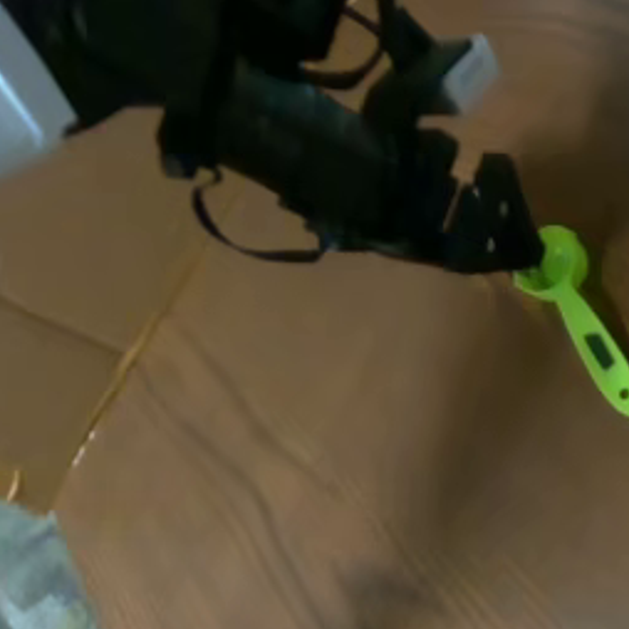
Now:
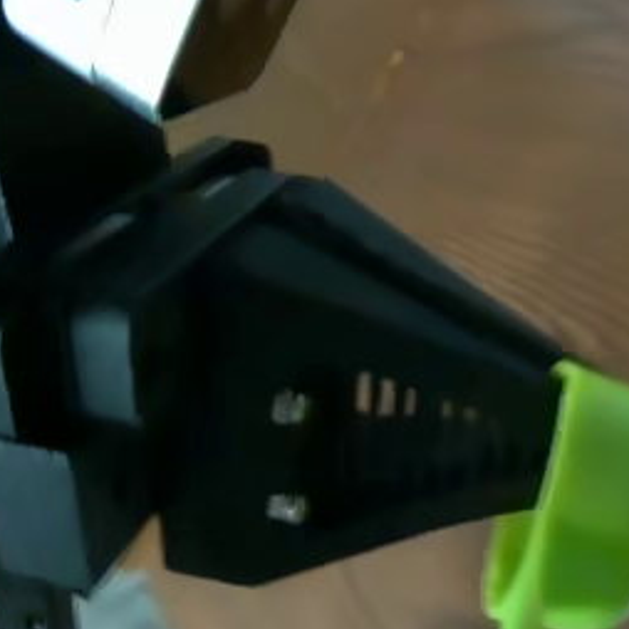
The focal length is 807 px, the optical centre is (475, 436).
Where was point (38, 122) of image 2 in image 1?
moved
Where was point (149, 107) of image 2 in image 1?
moved
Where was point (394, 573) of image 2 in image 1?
[319, 527]
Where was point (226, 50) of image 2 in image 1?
moved
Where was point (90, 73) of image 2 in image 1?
moved
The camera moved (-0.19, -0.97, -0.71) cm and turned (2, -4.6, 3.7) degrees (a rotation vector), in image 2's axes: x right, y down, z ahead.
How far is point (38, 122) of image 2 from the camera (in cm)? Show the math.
Match in image 1: it moved, so can't triangulate
Depth ≈ 11.9 cm
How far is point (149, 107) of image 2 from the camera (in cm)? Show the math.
Match in image 1: it moved, so can't triangulate
Depth ≈ 10.5 cm
